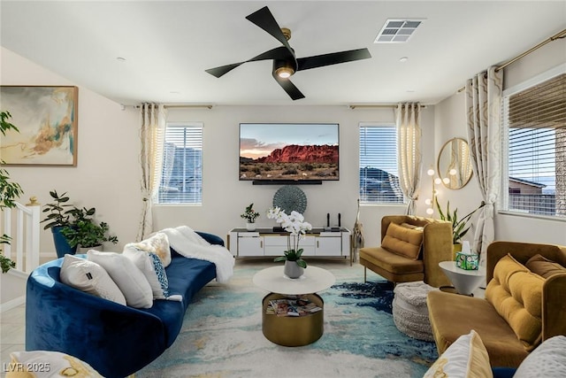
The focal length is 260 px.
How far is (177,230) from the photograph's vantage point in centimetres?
329

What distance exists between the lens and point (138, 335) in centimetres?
150

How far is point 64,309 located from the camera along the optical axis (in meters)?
1.42

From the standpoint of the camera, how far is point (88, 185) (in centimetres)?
461

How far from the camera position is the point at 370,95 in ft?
13.5

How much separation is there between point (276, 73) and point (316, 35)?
1.98 feet

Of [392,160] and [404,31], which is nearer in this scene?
[404,31]

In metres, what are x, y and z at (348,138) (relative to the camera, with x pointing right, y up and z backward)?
(1.18, 0.90, -4.68)

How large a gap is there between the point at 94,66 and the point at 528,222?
5219mm

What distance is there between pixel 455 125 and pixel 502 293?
3213 mm

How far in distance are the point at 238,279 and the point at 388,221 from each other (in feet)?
7.10

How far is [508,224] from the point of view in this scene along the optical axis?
303 cm

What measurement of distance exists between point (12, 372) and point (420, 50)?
3530mm

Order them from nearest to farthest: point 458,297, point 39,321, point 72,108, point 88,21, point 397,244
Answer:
point 39,321, point 458,297, point 88,21, point 397,244, point 72,108

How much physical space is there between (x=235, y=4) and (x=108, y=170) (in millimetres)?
3888

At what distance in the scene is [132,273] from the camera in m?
1.76

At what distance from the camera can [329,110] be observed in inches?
184

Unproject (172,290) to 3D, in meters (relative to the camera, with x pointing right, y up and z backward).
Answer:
(-0.91, -0.83, -2.13)

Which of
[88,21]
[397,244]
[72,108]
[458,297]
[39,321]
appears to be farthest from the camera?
[72,108]

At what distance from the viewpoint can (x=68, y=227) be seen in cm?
409

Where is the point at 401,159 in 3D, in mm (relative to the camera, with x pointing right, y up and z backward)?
(2054, 508, -4551)

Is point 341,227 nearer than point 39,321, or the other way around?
point 39,321

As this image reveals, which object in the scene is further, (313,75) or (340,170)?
(340,170)
